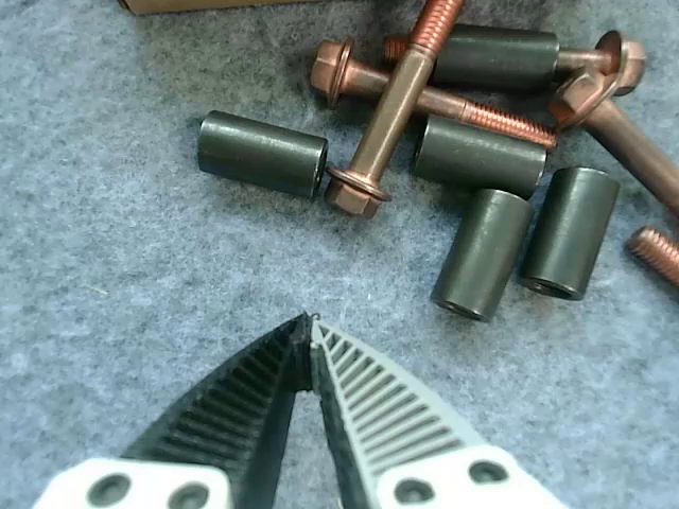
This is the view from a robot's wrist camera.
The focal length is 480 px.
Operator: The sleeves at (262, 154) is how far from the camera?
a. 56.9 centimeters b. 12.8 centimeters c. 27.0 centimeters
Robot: b.
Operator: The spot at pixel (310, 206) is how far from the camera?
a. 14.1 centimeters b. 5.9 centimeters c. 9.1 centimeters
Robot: a.
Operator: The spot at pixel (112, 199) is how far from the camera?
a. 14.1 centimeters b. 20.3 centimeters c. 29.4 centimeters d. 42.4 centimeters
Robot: a.
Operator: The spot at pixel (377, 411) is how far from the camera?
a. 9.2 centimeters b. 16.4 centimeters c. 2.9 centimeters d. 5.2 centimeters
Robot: a.
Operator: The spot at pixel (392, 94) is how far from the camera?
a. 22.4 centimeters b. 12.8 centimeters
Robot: b.
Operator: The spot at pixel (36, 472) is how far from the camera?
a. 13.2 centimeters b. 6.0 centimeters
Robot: a.
